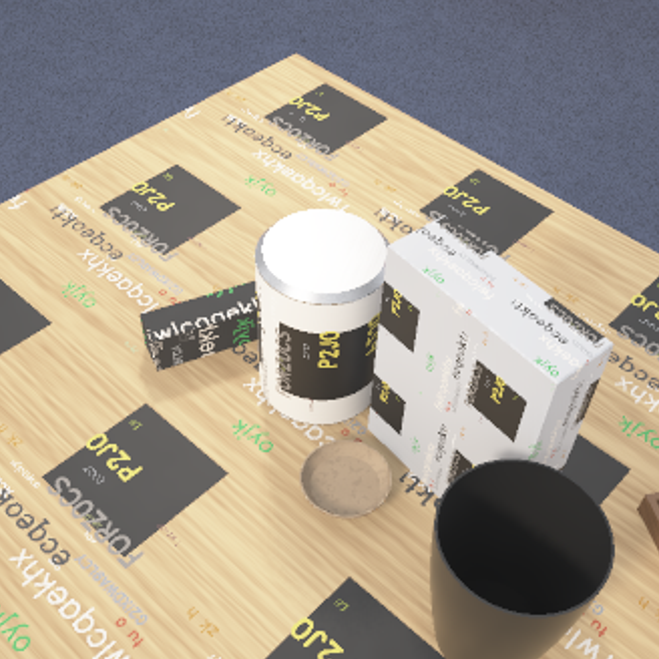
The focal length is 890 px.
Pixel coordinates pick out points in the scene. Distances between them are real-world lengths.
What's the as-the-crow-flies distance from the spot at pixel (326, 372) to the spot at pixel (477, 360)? About 110mm.
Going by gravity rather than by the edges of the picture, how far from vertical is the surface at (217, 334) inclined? About 0 deg.
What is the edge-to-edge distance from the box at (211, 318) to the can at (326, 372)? About 11mm.
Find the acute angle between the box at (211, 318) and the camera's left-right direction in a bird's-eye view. About 25 deg.
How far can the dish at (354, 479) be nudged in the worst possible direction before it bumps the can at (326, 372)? About 16mm.
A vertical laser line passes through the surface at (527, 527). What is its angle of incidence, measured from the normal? About 83 deg.
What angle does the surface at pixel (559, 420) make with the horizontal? About 90 deg.
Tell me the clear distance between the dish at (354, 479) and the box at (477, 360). About 11mm.
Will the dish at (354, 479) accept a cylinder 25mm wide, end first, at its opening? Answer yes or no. Yes.
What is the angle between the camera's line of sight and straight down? About 43 deg.
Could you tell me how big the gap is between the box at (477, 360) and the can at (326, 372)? About 9mm.
